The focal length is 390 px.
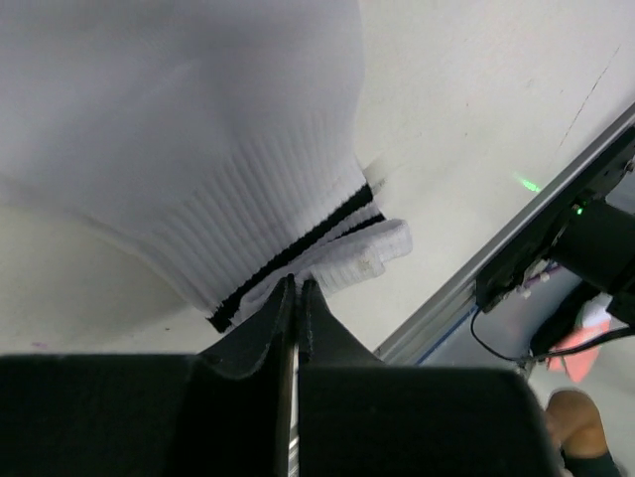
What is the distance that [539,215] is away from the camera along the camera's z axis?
308mm

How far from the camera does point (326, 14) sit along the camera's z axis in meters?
0.11

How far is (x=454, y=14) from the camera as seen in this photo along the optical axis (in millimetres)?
136

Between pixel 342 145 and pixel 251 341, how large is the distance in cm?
7.9

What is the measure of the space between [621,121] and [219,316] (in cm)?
35.5

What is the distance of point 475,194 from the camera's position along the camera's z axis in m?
0.23

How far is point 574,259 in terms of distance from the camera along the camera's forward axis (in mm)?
314

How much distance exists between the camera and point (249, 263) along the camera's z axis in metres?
0.14

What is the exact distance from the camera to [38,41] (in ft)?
0.24

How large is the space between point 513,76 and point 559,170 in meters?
0.14

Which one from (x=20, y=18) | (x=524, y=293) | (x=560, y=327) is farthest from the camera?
(x=560, y=327)

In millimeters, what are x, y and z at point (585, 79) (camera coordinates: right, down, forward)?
(162, -97, 231)

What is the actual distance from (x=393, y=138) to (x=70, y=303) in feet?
0.41

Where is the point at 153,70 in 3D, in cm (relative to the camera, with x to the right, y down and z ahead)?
(-3.8, -4.0, 9.1)

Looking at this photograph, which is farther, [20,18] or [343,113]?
[343,113]

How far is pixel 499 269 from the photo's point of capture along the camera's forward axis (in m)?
0.30

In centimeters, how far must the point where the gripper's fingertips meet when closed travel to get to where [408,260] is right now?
9.5

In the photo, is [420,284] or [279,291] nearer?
[279,291]

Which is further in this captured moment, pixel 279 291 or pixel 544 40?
pixel 544 40

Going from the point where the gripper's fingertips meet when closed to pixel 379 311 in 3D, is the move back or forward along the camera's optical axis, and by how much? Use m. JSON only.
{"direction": "forward", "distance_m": 0.089}

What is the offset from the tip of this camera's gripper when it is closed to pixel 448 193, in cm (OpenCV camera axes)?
(7.7, -4.3, 5.7)

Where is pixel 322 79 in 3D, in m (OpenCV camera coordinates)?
(0.002, -0.049, 0.117)

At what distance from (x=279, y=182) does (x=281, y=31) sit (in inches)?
1.76

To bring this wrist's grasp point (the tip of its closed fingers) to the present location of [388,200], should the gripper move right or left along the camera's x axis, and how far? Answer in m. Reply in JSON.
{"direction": "right", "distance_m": 0.039}

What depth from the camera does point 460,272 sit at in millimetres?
288

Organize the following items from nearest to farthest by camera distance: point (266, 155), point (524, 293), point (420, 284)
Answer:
point (266, 155)
point (420, 284)
point (524, 293)

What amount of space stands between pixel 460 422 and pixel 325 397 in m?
0.01
